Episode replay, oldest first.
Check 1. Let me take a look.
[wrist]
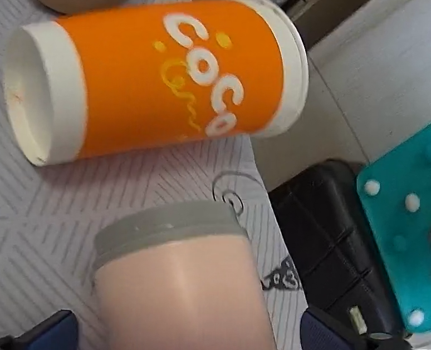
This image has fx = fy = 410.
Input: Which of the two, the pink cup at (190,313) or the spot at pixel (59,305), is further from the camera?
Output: spot at pixel (59,305)
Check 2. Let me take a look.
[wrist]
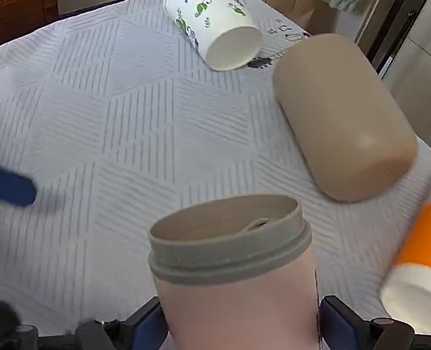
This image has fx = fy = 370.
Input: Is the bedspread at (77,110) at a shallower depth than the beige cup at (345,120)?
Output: nope
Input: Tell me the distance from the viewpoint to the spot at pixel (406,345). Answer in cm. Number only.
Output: 7.3
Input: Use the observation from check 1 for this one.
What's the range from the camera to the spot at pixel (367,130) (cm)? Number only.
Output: 82.4
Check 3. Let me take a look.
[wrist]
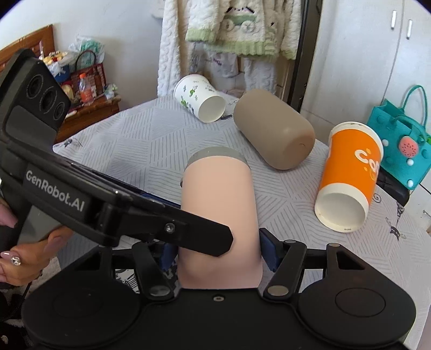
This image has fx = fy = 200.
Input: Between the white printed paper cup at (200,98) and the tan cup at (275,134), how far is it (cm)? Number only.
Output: 14.0
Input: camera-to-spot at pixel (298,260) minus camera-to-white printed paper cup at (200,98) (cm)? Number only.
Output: -21.5
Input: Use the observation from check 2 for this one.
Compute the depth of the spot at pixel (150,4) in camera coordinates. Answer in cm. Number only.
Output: 36.4
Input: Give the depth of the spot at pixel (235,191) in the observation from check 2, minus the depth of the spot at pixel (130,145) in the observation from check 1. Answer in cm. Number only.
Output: 7.8
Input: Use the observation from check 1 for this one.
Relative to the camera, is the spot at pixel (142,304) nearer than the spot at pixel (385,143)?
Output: yep
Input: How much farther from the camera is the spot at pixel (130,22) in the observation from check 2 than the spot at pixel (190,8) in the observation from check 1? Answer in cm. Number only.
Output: 15.8
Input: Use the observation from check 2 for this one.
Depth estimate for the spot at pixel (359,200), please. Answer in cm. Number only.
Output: 26.0
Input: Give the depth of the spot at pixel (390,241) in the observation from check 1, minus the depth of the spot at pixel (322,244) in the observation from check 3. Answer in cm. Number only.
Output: 44.3
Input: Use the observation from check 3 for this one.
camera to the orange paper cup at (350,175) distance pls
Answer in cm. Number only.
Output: 16.7
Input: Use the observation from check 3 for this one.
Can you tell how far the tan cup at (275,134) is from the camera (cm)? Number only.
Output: 21.7
